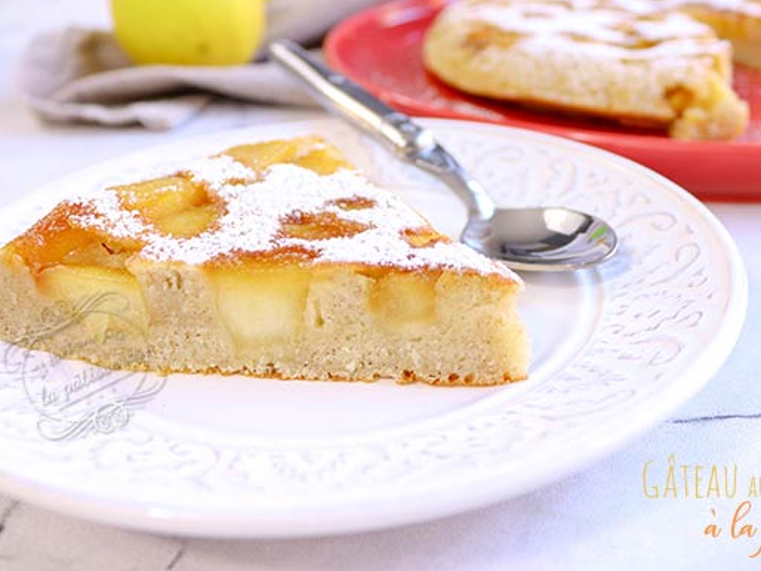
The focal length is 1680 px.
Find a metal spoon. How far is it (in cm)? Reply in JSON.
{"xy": [425, 153], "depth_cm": 40.7}
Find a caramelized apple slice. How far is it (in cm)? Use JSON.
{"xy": [290, 154], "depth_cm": 39.0}
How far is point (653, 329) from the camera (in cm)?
33.4
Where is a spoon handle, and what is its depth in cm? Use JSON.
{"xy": [381, 123], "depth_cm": 42.0}
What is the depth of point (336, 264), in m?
0.335
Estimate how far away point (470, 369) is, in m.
0.336
